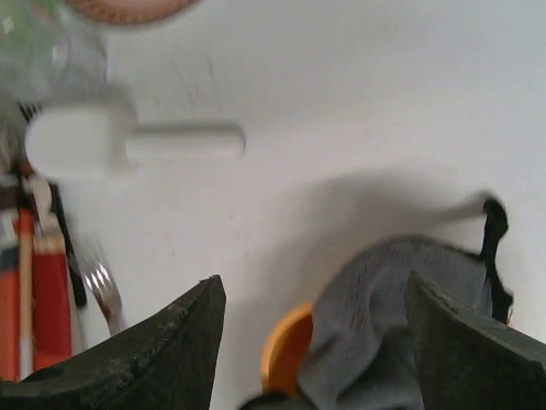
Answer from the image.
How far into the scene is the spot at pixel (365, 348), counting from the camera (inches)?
I'd estimate 9.6 inches.
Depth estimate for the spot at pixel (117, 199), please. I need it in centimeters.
It's roughly 38.9 centimeters from the lens.
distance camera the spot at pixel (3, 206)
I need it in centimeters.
Around 38.9 centimeters.
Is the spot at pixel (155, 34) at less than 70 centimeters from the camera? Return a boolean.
true
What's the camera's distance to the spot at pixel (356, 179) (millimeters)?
It's roughly 325 millimeters from the lens.
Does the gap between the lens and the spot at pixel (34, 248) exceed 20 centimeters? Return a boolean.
true
